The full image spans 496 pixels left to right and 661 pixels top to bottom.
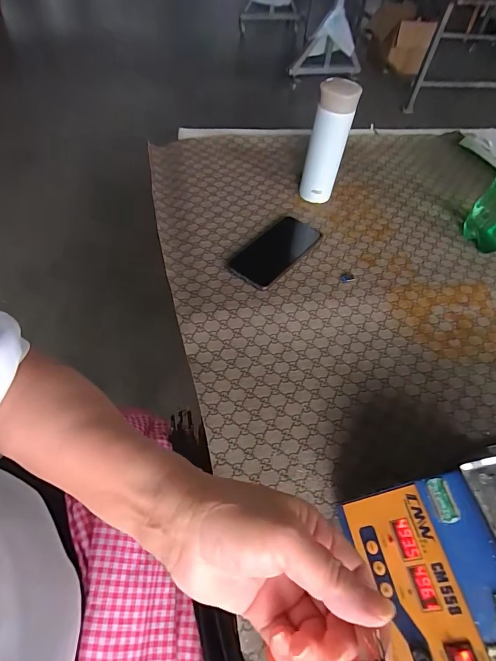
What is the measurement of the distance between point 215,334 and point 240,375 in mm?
62

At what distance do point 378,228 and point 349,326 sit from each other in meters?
0.210

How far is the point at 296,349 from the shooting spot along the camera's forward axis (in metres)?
0.462

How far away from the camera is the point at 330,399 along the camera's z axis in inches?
16.97

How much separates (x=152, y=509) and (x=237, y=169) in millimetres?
577

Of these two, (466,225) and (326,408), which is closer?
(326,408)

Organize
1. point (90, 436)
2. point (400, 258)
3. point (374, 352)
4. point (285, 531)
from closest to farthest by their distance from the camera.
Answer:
point (285, 531) → point (90, 436) → point (374, 352) → point (400, 258)

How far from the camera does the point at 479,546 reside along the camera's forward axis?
28.3 cm

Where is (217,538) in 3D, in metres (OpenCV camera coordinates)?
(-0.015, 0.100, 0.174)

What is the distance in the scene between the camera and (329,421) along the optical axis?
41.7cm

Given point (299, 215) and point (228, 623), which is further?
point (299, 215)

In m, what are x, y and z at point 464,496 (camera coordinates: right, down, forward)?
(0.180, 0.138, 0.301)

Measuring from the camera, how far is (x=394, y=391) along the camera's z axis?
44.0 centimetres

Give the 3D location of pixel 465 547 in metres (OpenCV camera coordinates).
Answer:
(0.169, 0.169, 0.282)

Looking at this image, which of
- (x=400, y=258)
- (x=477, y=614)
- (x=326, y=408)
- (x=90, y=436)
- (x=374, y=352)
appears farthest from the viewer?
(x=400, y=258)

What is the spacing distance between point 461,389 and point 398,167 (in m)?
0.452

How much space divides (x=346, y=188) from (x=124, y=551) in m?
0.622

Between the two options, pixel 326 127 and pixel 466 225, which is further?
pixel 466 225

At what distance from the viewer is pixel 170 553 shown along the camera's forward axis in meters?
0.185

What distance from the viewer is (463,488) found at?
0.304m

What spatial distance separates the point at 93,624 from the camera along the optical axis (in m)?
0.311

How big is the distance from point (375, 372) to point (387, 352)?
0.118ft

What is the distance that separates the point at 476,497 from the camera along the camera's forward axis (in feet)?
0.977
